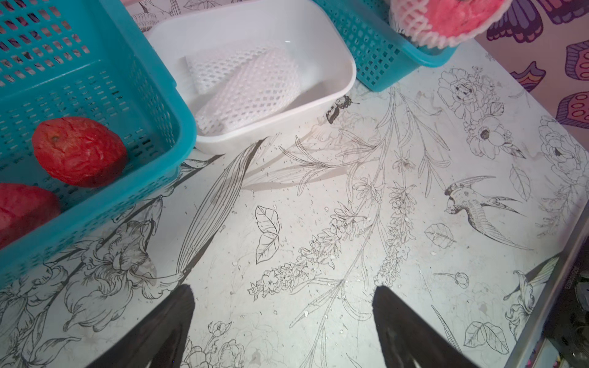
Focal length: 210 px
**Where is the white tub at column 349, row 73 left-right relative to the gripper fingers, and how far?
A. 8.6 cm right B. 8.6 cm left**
A.

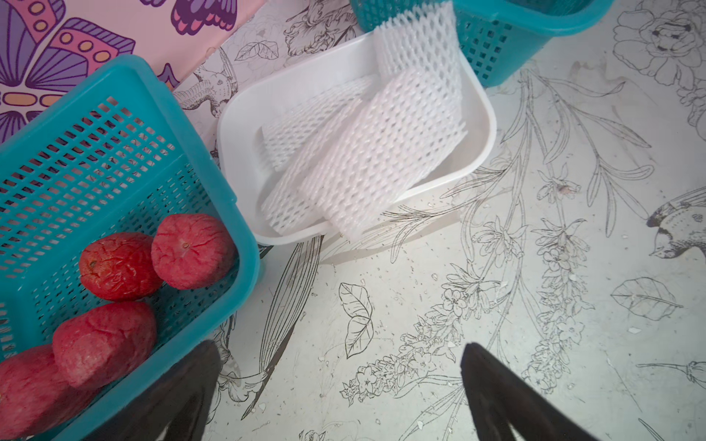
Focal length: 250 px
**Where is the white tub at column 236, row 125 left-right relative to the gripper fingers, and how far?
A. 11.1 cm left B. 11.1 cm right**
A.

